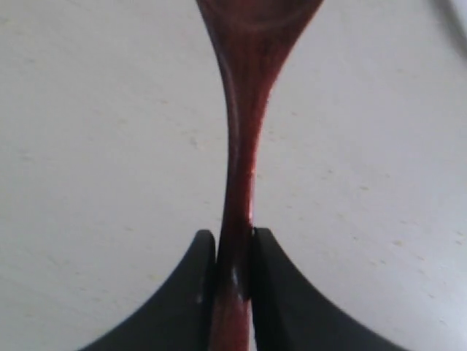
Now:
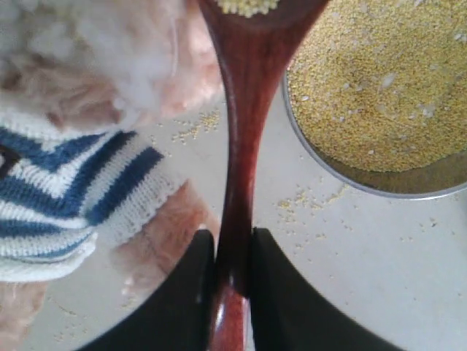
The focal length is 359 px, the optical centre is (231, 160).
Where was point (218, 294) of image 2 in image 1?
moved
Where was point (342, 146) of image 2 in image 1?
out of view
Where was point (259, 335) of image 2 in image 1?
on the gripper
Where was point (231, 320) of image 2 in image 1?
moved
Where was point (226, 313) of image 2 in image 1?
moved
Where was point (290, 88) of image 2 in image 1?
out of view
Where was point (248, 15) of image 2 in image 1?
moved
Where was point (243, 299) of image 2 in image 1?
moved
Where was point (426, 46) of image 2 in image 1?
out of view
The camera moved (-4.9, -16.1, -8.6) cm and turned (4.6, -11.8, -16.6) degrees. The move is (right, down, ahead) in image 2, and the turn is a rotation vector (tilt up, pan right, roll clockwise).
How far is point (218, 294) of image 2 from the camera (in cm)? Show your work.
Same point in image 1: it moved, so can't triangulate
Depth by eye ≈ 10.5 cm
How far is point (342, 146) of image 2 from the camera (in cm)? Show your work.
Same point in image 1: out of view, so can't triangulate
Depth by eye ≈ 21.0 cm
